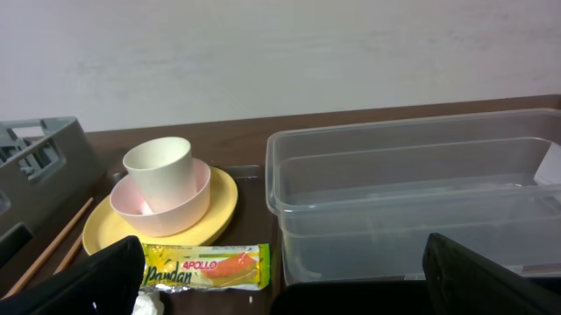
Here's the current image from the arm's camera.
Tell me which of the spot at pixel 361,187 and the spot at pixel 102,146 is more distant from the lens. the spot at pixel 102,146
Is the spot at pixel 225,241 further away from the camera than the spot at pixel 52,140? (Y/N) N
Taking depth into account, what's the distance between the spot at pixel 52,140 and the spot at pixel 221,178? 23.5 cm
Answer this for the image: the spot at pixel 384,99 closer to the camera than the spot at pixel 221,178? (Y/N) N
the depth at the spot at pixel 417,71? 56.3 cm
